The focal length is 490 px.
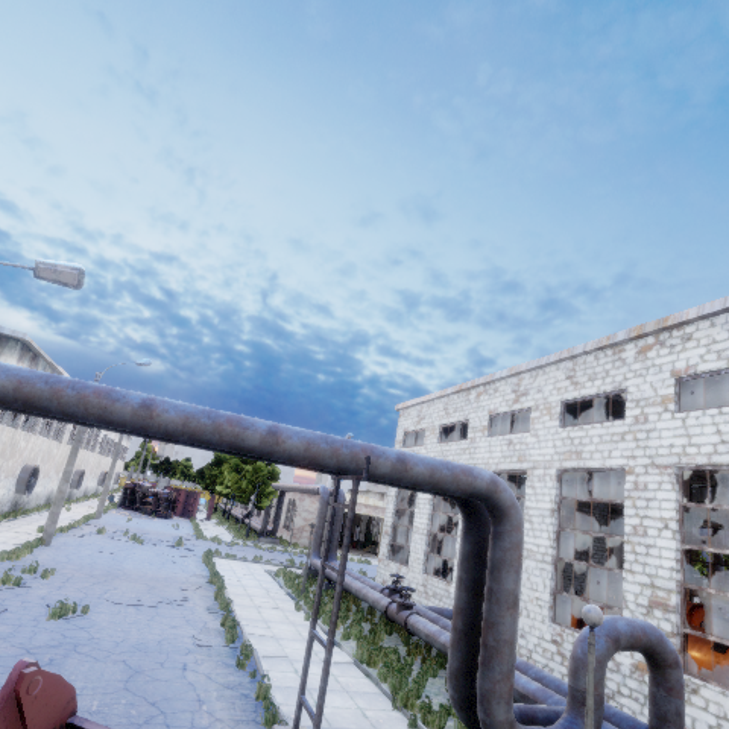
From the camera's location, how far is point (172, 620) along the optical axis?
584 inches

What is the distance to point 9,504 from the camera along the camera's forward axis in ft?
99.0

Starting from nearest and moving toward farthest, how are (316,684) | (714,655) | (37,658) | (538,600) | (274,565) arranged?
(37,658)
(316,684)
(714,655)
(538,600)
(274,565)

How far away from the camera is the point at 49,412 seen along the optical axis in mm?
6515

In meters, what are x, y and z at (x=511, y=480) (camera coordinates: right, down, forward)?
(10.01, 8.13, 33.83)

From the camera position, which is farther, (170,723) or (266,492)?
(266,492)

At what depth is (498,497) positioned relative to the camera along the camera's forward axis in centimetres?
862

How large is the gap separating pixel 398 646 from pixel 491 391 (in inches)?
455

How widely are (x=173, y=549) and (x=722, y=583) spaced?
33562 mm

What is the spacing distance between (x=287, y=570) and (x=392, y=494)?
8.04 m

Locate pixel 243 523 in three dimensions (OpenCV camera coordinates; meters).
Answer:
(-13.93, 18.34, 54.65)

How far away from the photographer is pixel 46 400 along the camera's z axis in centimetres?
641

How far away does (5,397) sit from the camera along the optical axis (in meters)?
6.28

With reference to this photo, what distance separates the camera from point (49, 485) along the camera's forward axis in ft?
127

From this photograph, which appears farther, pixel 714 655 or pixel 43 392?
pixel 714 655

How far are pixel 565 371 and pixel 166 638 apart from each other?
16008mm

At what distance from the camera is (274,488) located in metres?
42.7

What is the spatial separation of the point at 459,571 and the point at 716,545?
28.9 m

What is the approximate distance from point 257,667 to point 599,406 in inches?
802

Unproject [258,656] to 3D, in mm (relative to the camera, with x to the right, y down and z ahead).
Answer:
(-2805, 7743, 12520)

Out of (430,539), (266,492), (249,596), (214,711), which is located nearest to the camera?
(214,711)

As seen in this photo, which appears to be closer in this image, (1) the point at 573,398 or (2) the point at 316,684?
(2) the point at 316,684

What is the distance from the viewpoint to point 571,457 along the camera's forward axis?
17.3 m
